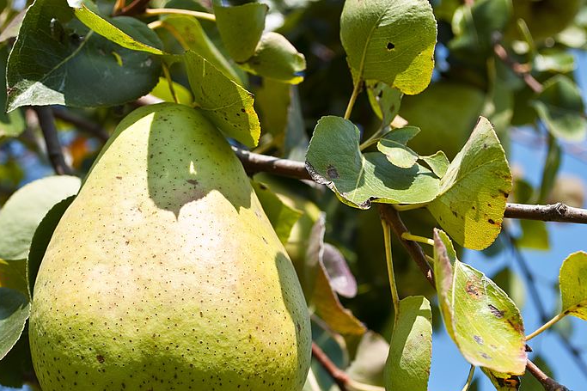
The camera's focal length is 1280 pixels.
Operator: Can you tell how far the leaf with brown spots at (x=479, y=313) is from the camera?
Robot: 33.8 centimetres
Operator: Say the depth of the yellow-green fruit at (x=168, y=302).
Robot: 34.4 centimetres
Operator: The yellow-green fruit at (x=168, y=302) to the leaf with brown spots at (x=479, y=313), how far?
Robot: 8.2 centimetres
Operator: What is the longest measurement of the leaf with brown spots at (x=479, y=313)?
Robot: 4.3 centimetres
